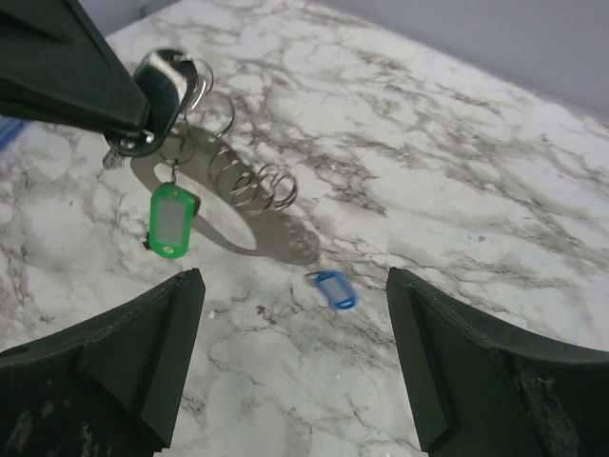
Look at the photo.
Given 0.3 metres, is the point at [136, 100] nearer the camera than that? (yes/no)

yes

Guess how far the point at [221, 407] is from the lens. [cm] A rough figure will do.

30

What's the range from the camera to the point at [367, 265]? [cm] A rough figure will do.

38

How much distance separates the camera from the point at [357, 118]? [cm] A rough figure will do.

50

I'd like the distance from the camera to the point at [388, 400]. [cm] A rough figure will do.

31

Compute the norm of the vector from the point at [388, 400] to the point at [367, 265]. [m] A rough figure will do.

0.13

